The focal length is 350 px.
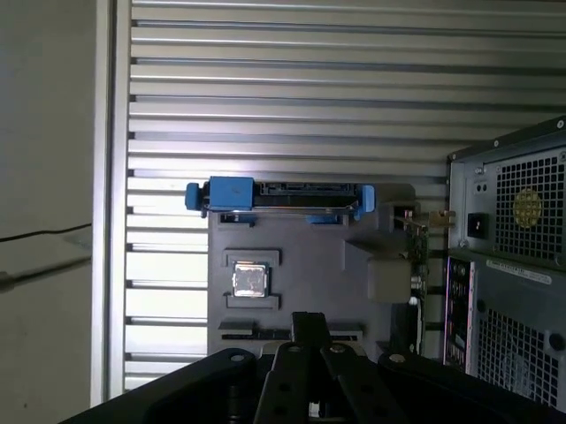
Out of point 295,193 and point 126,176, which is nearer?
point 295,193

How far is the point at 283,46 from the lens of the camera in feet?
1.207

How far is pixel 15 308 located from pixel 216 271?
1.173 m

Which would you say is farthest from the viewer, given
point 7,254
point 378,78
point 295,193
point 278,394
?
point 7,254

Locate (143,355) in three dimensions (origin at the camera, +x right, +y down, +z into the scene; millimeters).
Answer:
(-151, 151, 374)

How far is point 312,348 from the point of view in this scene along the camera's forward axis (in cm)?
11.5

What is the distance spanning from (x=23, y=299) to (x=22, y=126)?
577 mm

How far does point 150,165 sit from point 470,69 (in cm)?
35.4

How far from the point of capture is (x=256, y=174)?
0.371m

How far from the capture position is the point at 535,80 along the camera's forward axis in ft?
1.206

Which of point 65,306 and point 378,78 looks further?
point 65,306

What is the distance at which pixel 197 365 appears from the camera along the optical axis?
103 millimetres

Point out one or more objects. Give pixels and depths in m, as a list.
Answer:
- ram [244,335]: 0.346 m

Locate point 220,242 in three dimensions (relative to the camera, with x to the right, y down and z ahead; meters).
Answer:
(-0.065, 0.028, 0.363)

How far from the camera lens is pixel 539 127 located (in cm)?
23.6

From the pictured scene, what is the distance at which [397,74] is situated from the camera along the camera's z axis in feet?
1.209

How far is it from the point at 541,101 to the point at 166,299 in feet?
1.486

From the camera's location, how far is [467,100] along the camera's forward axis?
36.9 centimetres
